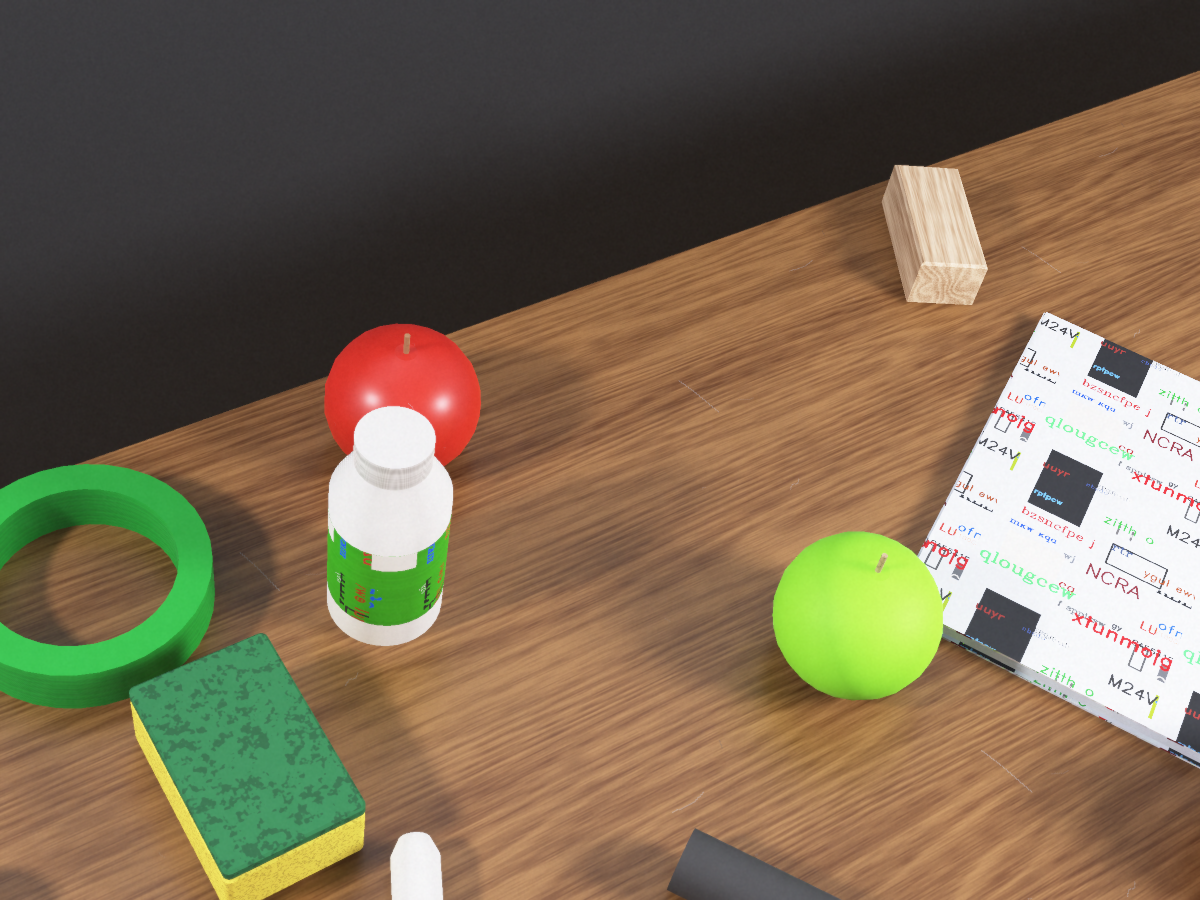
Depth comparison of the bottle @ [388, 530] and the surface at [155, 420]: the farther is the surface at [155, 420].
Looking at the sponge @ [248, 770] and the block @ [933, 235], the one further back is the block.
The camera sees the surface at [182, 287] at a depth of 1069 mm.
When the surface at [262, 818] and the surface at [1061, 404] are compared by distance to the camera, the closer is the surface at [262, 818].
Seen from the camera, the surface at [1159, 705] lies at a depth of 700 mm.
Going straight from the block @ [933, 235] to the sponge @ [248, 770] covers 448 mm.
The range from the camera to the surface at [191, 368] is 1130 mm.
